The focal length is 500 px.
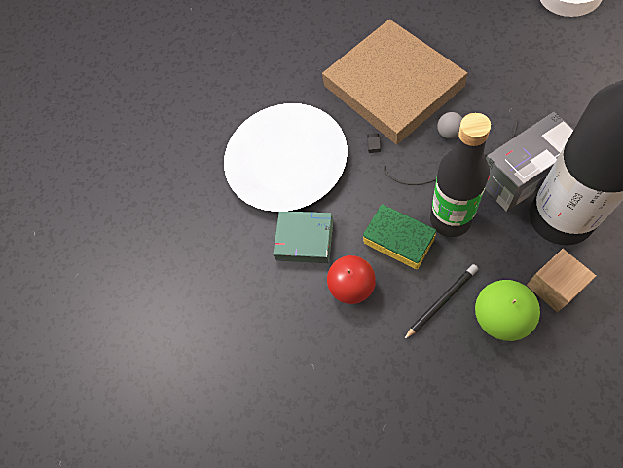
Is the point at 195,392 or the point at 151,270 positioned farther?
the point at 151,270

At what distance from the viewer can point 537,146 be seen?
674 millimetres

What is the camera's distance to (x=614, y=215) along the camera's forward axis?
69.7 cm

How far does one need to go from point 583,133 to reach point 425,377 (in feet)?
1.135

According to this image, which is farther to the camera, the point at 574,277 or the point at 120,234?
the point at 120,234

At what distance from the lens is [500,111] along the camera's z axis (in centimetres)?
78.9

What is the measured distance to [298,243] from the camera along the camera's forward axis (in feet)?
2.363

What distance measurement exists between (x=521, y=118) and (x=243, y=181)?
1.462ft

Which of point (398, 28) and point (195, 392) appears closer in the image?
point (195, 392)

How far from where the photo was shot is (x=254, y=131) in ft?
2.712

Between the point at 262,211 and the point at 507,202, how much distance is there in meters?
0.362

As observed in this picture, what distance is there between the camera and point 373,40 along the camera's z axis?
84.0cm

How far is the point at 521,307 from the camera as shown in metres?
0.598

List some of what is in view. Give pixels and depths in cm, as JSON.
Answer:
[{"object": "sponge", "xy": [399, 236], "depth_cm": 69.7}, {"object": "box", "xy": [303, 237], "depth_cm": 72.3}, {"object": "plate", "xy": [285, 157], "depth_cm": 80.8}]

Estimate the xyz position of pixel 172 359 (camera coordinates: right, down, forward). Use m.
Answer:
(-0.196, 0.177, 0.707)

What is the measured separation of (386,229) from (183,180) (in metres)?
0.349

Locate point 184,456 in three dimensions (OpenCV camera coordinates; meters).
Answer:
(-0.166, 0.291, 0.653)

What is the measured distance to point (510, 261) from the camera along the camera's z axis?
692mm
